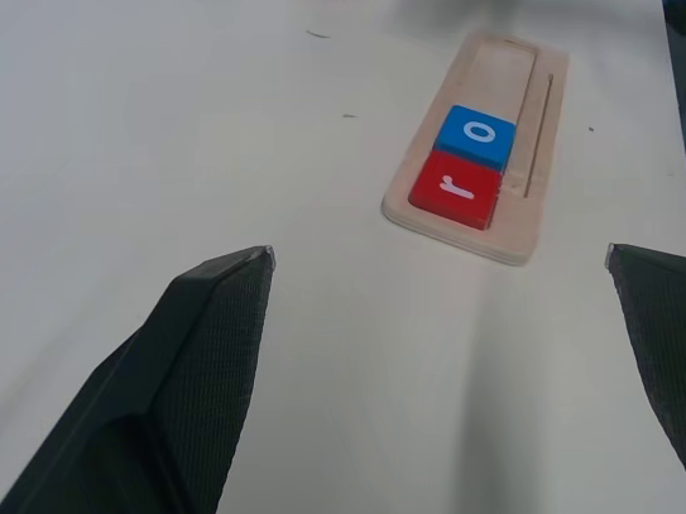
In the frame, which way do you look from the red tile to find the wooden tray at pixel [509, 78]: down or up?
up
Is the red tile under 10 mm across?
no
